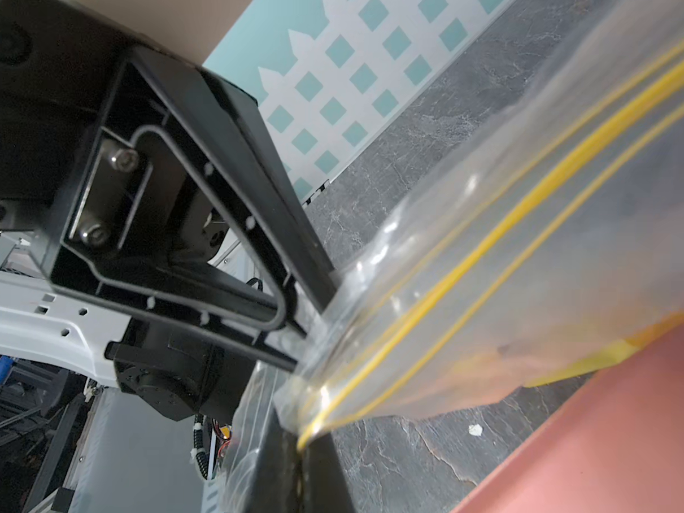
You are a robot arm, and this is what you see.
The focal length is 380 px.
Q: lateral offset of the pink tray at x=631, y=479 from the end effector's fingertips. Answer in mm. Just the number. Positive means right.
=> 140
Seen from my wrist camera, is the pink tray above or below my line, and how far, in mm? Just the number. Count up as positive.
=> -77
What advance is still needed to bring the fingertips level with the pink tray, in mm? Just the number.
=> 37
